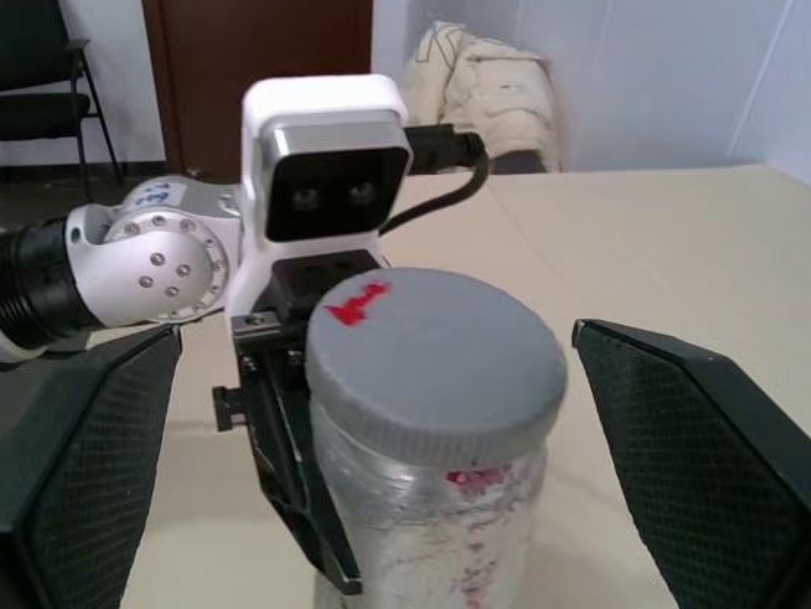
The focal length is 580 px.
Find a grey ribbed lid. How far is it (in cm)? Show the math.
Location: (448, 379)
Opposite edges: (307, 352), (563, 384)
Apparent span = sqrt((563 - 307)**2 + (384 - 352)**2) = 258 px
Real span ~ 4.6 cm
Distance from the camera = focal length * real span / apparent span = 580 * 4.6 / 258 = 10.3 cm
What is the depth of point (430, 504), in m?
0.102
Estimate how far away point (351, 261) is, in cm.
19.2
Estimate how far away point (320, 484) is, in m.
0.127
